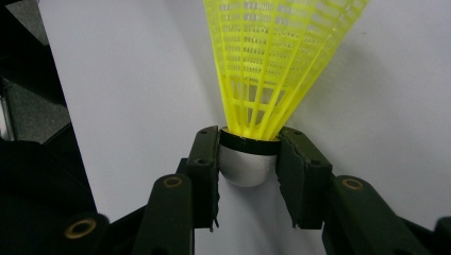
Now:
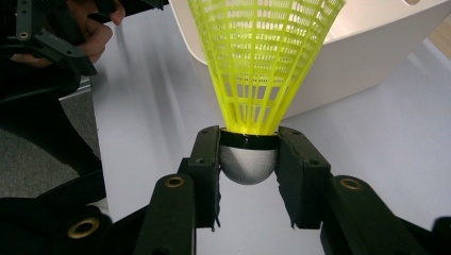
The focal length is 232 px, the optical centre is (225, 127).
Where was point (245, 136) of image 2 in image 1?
moved
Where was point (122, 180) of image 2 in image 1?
[92, 77]
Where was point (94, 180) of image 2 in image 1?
hidden
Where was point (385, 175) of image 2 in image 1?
out of view
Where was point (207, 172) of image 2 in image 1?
on the gripper
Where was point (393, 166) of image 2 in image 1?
out of view
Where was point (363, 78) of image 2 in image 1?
out of view
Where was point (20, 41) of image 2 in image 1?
out of view
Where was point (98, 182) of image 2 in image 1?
hidden
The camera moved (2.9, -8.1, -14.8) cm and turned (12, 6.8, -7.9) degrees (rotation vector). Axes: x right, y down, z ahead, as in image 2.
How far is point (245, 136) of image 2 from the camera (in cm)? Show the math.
In image 1: it moved, so can't triangulate
Depth ≈ 8.0 cm
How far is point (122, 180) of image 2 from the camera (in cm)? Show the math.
In image 1: (92, 77)
Lens distortion: small
Without the rotation = (92, 77) rotated by (-12, -6.8, 7.9) degrees = (63, 104)
Shift in y = 104 - 180 = -76 px
Pixels from centre = 104 - 127 = -23 px
Depth = (focal length × move down - pixels from centre × move ahead) / shift = (232 × (-8.1) - (-23) × (-14.8)) / (-76) = (-1879.2 - 340.4) / (-76) = -2219.6 / (-76) = 29.2 cm
